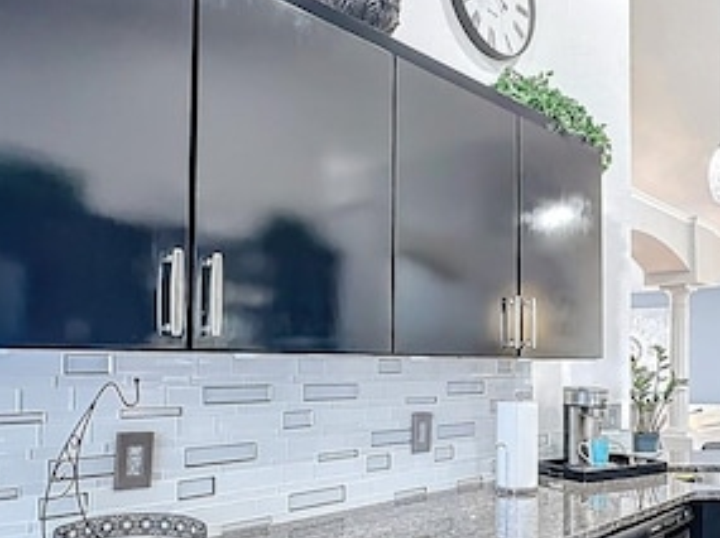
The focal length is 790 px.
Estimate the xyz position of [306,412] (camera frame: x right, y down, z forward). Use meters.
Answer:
(-0.14, 0.39, 2.11)

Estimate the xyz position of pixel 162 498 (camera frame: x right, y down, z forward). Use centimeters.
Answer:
(-43, 52, 176)

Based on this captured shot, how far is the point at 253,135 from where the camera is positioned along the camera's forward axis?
1.64m

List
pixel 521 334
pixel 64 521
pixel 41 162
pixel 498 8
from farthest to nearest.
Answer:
1. pixel 498 8
2. pixel 521 334
3. pixel 64 521
4. pixel 41 162

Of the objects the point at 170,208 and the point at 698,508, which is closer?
the point at 170,208

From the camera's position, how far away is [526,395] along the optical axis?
2.88m

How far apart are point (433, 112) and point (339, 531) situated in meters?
1.10

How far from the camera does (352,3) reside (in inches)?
82.3

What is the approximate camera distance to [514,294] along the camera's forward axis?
2.31m

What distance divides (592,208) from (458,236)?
79 cm

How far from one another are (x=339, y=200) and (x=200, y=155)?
364mm

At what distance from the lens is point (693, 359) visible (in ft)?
35.0

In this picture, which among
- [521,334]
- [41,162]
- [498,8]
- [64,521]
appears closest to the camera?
[41,162]

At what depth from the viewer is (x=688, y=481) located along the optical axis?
8.97ft

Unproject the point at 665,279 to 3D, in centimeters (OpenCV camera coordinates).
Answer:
(283, 9, 704)

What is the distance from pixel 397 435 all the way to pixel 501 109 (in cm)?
101

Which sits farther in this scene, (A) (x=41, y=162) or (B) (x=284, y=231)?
(B) (x=284, y=231)

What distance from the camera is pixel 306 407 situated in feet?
6.93

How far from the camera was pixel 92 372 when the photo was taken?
5.57 ft

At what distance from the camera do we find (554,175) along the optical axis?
2536mm

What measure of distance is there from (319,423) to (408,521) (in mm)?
359

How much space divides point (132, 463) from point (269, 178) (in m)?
0.67

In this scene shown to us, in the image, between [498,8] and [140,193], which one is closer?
[140,193]
